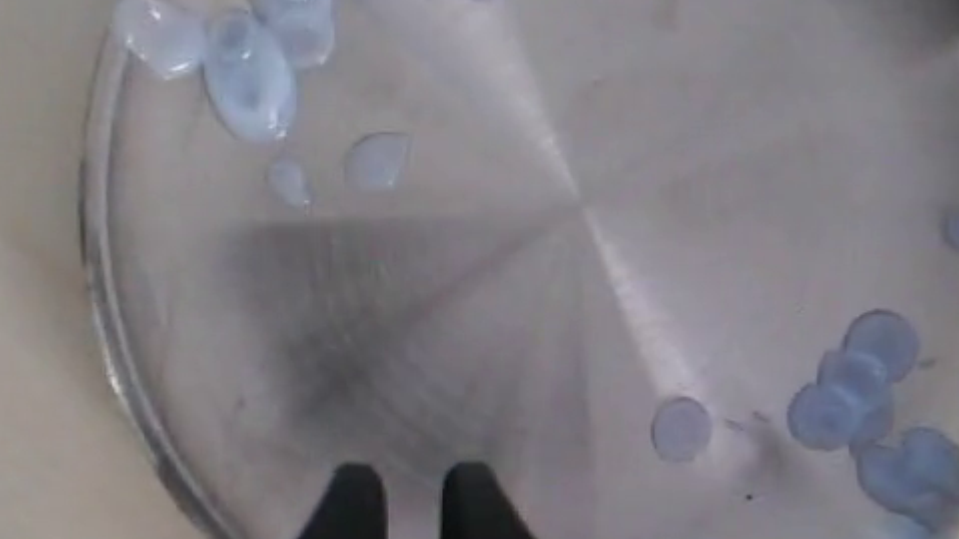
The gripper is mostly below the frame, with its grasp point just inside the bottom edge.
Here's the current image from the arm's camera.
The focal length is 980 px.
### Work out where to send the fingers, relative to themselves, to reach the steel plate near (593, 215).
To get to the steel plate near (593, 215): 0.037 meters to the right, 0.009 meters up and 0.101 meters forward.

